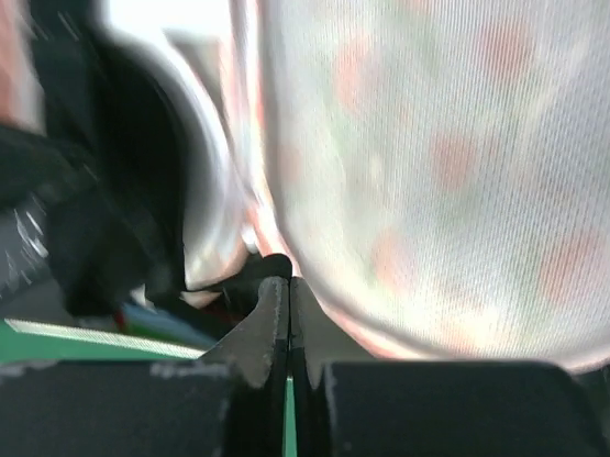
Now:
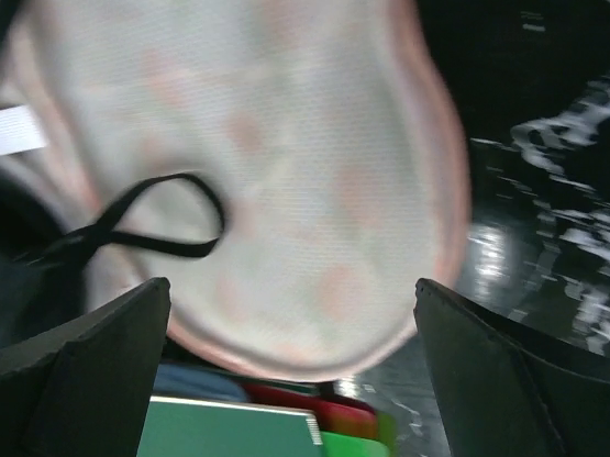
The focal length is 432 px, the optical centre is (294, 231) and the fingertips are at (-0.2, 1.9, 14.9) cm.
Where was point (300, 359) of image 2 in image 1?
[468, 347]
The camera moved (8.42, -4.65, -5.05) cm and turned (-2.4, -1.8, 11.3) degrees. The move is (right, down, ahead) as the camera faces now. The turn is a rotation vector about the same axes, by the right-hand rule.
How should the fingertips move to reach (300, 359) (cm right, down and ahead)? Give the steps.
In image 1: (468, 347)
Lens distortion: small
With the camera's turn undone = (468, 347) rotated by (2.4, 1.8, -11.3) degrees = (500, 292)
Disparity in x = 500 - 300 = 200 px
Pixels from centre = 500 - 294 = 206 px
Depth = (focal length * move right - pixels from centre * move ahead) / disparity = (432 * 8.42 - 206 * (-5.05)) / 200 = (3637.44 - (-1040.3)) / 200 = 4677.74 / 200 = 23.4 cm
Right of the camera = (x - centre x) * depth / focal length = (300 - 294) * 23.4 / 432 = 0.3 cm
Down from the camera = (y - centre y) * depth / focal length = (359 - 231) * 23.4 / 432 = 6.9 cm
From the fingertips = (right, down, depth) - fingertips = (0.3, 6.9, 23.4) - (-0.2, 1.9, 14.9) = (0.5, 5.0, 8.5) cm
Would the fingertips close on that exact spot? no
